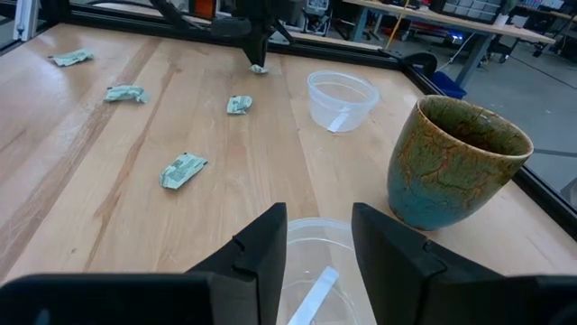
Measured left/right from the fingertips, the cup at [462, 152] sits 12 cm right.
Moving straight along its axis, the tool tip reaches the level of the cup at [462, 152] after 12 cm.
